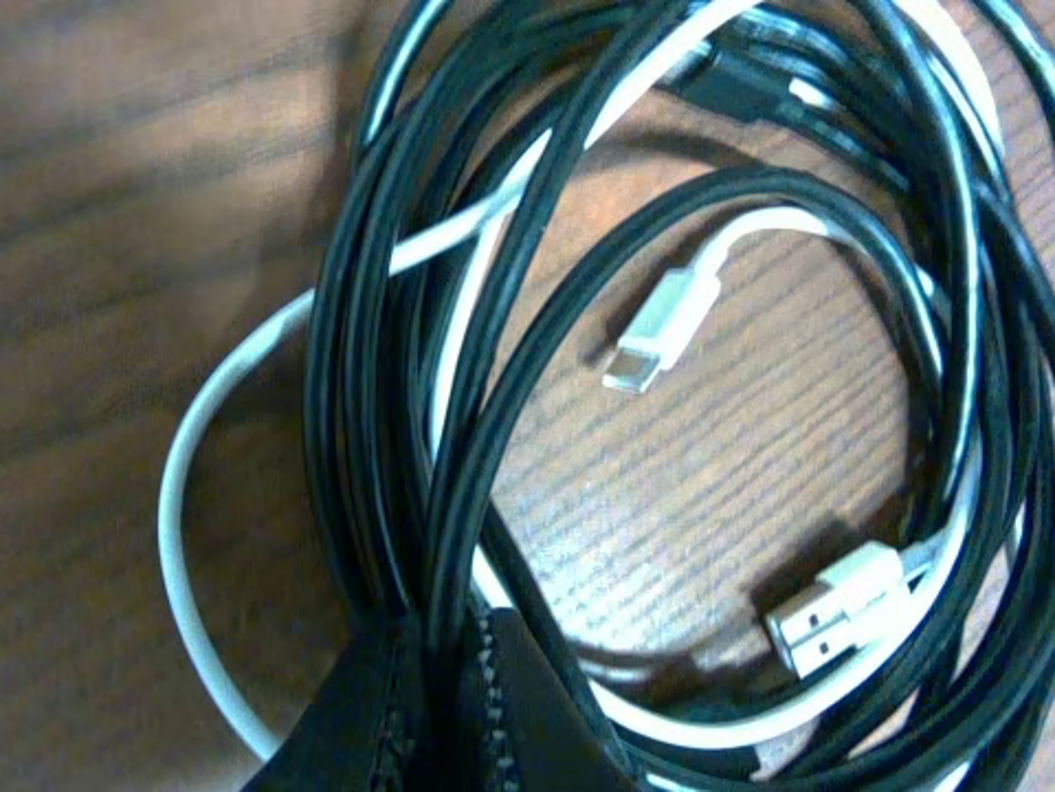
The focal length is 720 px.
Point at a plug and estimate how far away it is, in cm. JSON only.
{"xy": [831, 619], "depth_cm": 12.3}
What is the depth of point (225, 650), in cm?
10.1
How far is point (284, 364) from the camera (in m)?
0.105
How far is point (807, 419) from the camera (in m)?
0.132
